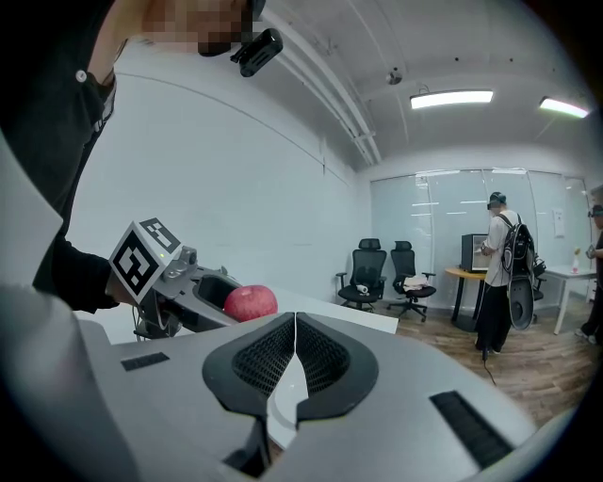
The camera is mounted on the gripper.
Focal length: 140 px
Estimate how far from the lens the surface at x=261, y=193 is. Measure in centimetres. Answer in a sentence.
The distance between the lens and the surface at x=261, y=193 is 108.3 cm.
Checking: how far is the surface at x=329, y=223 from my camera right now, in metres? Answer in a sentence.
The distance from the camera to the surface at x=329, y=223 is 1.847 m.
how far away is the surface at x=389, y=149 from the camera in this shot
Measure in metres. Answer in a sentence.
Along the camera's viewing axis, the surface at x=389, y=149 is 2.285 m out.
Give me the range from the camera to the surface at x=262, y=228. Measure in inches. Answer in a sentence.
The camera sees the surface at x=262, y=228 at a depth of 43.0 in.
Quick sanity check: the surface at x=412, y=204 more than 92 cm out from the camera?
yes
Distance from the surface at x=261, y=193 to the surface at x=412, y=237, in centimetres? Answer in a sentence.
The real-world distance between the surface at x=412, y=237 and the surface at x=261, y=193 is approximately 253.0 cm.
